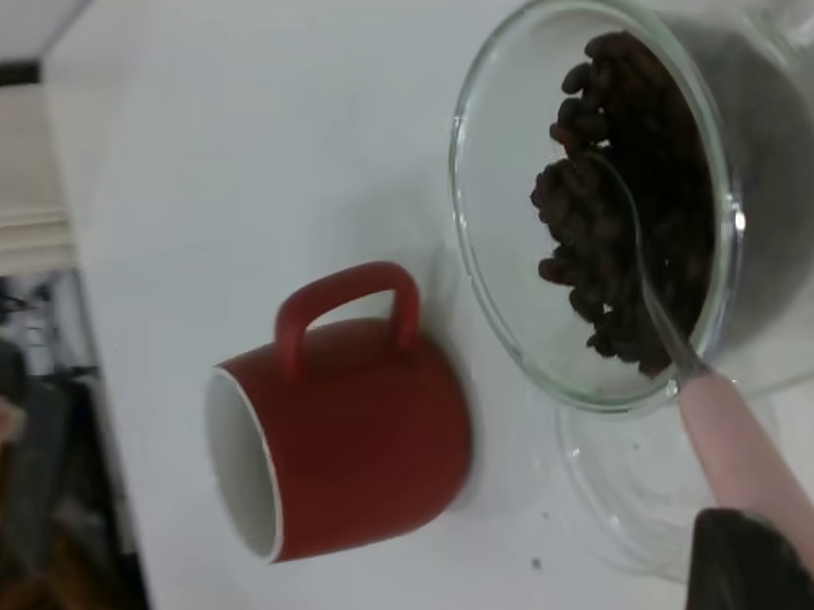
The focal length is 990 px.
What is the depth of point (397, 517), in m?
0.390
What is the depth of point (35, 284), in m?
1.534
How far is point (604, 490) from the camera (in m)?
0.339
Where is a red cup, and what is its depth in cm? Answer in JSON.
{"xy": [338, 423], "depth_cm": 36.8}
